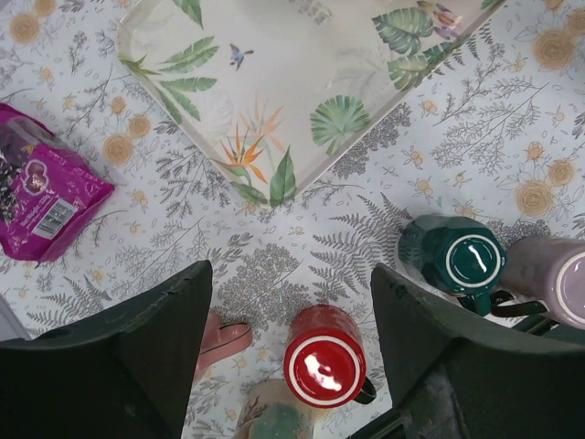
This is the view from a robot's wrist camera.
If the image were spun a whole turn in its own plane, would the red mug at <325, 377> lie to the left or right of the mauve mug at <545, 267>?
Answer:
left
To blur out the green mug at <460, 258> for privacy, which half of the image can stay sharp, left or right?
Answer:
left
To widen the gap between the red mug at <325, 377> and the green mug at <460, 258> by moving only the red mug at <325, 377>, should it be shoved right or left in the image?
Answer:
left
Picture a shutter sliding down over the image from the top. Which gets covered first: the red mug at <325, 377> or the green mug at <460, 258>?
Answer:
the green mug
